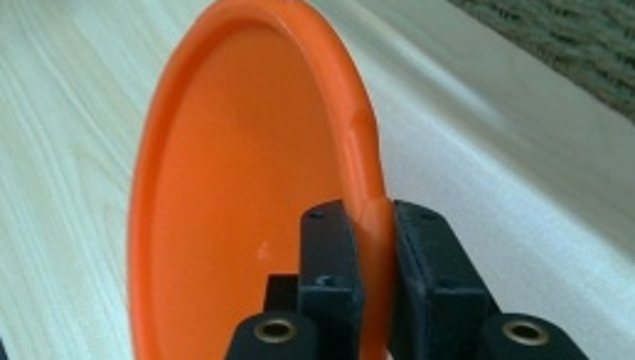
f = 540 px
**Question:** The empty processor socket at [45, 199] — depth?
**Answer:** No empty processor socket visible.

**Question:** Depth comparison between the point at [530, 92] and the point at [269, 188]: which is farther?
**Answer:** The point at [530, 92].

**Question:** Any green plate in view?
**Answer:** Nope.

